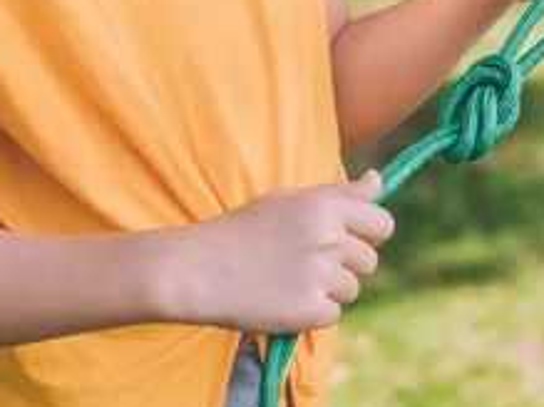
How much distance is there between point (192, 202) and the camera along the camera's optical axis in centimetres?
175

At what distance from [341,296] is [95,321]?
0.62ft

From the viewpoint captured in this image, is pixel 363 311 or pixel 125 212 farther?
pixel 363 311

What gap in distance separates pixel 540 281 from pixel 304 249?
2593mm

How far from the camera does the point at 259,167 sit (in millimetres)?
1785

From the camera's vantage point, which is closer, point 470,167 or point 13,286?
point 13,286

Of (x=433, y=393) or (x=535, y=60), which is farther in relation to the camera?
(x=433, y=393)

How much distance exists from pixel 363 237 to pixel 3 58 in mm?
358

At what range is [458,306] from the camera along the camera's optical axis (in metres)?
3.96

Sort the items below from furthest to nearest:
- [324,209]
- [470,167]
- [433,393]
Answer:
[470,167]
[433,393]
[324,209]

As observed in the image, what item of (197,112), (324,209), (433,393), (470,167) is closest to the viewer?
(324,209)

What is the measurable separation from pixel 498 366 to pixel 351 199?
234 centimetres

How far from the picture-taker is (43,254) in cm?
156

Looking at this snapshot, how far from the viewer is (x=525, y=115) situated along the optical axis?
4.56m

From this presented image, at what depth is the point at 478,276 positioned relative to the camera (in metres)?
4.06

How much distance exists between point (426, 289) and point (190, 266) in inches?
100

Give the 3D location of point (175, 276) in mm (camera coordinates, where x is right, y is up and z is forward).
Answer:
(-71, -54, 1501)

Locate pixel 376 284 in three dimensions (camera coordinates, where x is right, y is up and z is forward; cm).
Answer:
(20, -16, 404)

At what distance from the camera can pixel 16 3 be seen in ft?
5.51

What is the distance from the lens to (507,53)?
1.69m

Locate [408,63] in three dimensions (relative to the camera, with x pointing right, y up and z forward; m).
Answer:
(0.13, 0.13, 1.93)

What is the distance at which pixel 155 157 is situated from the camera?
1.72 m

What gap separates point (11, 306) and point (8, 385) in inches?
9.5
